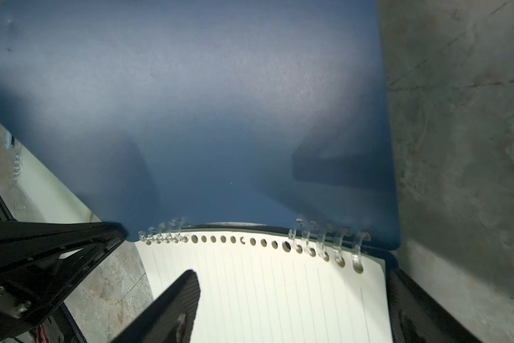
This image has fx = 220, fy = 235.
Going by the picture alone, is the cream notebook @ (x=282, y=301) up or down from the navy notebook @ (x=190, y=89)? One word.
down
What horizontal direction, left or right, takes the navy notebook @ (x=190, y=89) to the cream notebook @ (x=282, y=301) in this picture?
right
If the gripper were moved 0.07 meters forward, would its fingertips pass beyond the navy notebook @ (x=190, y=89)? Write 1 for yes and 0 for no.
1
